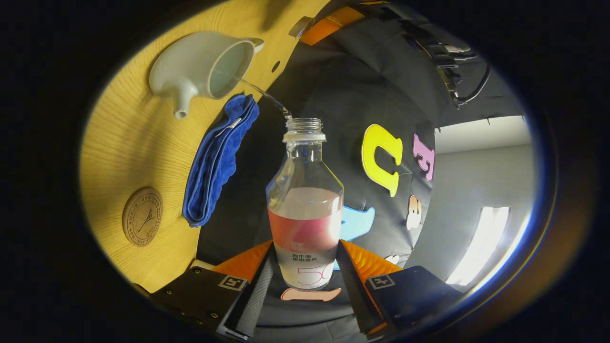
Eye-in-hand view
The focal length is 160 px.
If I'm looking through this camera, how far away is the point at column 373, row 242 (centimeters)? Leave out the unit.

61.7

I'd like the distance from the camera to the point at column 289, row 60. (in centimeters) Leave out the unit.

42.1

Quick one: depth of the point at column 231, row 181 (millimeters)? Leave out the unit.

435

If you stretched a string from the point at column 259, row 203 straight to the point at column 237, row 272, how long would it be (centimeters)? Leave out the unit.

39.1

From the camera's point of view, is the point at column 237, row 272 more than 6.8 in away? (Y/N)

N

